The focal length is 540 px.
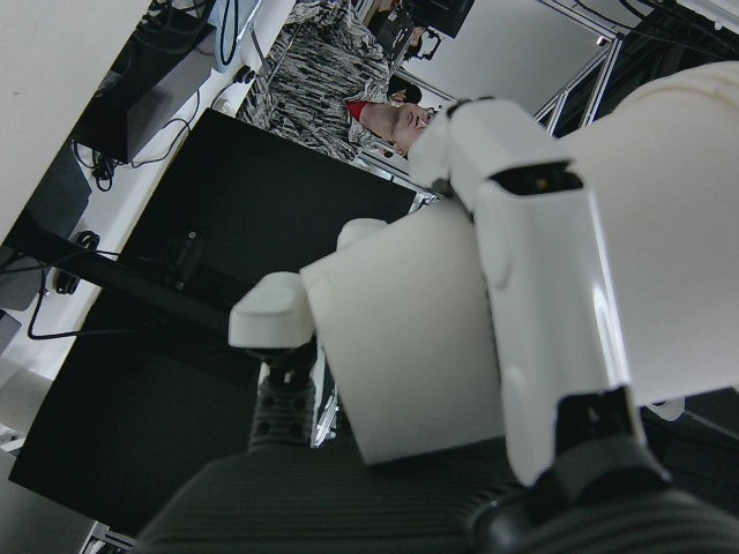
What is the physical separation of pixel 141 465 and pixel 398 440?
62.1 cm

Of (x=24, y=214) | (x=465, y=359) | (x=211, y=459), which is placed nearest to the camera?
(x=465, y=359)

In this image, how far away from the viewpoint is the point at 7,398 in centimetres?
75.0

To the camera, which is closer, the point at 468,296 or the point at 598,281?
the point at 598,281

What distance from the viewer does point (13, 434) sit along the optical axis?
0.817 m

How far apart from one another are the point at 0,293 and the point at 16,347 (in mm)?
159

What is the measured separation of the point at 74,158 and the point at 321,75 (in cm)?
132.2

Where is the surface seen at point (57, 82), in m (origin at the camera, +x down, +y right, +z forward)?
(-0.164, -0.259, 0.440)

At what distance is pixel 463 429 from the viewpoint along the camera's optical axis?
113 mm

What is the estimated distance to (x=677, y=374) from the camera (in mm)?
110

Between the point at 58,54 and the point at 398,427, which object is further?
the point at 58,54

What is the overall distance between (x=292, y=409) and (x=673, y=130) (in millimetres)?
127

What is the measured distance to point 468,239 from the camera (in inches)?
4.50

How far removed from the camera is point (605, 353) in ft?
0.256

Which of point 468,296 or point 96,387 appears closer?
point 468,296

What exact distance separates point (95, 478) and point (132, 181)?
1.476ft

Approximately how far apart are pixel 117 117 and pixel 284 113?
1.221m

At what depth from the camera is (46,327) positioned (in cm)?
80.0

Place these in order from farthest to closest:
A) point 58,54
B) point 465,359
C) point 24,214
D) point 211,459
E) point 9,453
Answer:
point 9,453, point 211,459, point 24,214, point 58,54, point 465,359

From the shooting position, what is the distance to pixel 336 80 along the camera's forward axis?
179.4 cm

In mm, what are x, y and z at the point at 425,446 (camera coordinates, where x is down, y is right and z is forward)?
(35, 12, 113)

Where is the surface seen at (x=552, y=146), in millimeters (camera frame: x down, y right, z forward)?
(-23, 31, 91)

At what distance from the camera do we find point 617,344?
0.080 metres
